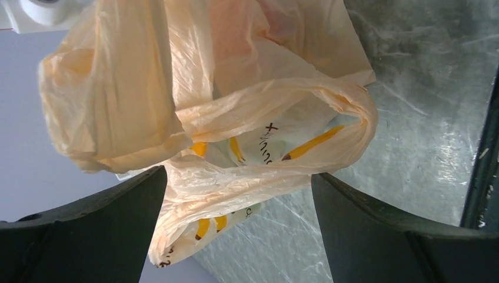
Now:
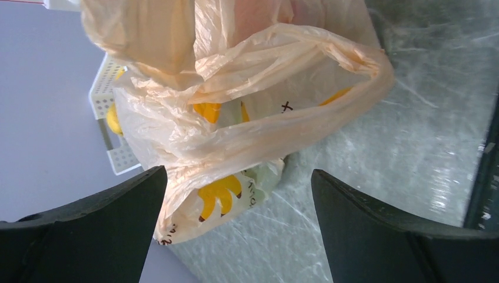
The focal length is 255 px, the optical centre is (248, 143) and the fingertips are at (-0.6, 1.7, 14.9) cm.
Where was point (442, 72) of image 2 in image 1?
[430, 79]
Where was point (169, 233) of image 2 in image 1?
[168, 254]
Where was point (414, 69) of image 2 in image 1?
[401, 75]
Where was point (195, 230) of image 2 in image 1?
[193, 247]
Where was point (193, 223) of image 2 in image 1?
[191, 241]
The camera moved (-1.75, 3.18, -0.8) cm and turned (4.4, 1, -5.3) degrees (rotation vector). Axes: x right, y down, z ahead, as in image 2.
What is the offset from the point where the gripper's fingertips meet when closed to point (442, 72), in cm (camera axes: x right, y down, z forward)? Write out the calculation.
Match in image 1: (430, 79)
Lens distortion: small
Without the rotation = (430, 79) rotated by (-4.4, -1, 5.3) degrees = (425, 116)
Disparity in y = 116 - 72 = 44 px
Pixels from centre = 116 - 143 = -27 px
Depth = (focal length * move down - pixels from centre * move ahead) / disparity = (255 * 3.18 - (-27) * (-0.8)) / 44 = (810.9 - 21.6) / 44 = 789.3 / 44 = 17.9 cm
Right of the camera ≈ 13.8 cm
Down from the camera ≈ -5.0 cm
From the fingertips = (right, down, depth) - fingertips = (13.8, -5.0, 17.9) - (-0.6, 1.7, 14.9) = (14.4, -6.7, 3.0) cm
Between the fingers? no
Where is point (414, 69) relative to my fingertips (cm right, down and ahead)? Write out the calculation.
Match in image 1: (401, 75)
Lens distortion: small
Without the rotation = (401, 75) rotated by (-4.4, -1, 5.3) degrees = (397, 110)
Disparity in y = 110 - 69 = 41 px
Pixels from centre = 110 - 143 = -33 px
Depth = (focal length * move down - pixels from centre * move ahead) / disparity = (255 * 3.18 - (-33) * (-0.8)) / 41 = (810.9 - 26.4) / 41 = 784.5 / 41 = 19.1 cm
Right of the camera ≈ 12.6 cm
Down from the camera ≈ -5.6 cm
From the fingertips = (right, down, depth) - fingertips = (12.6, -5.6, 19.1) - (-0.6, 1.7, 14.9) = (13.2, -7.3, 4.2) cm
Between the fingers? no
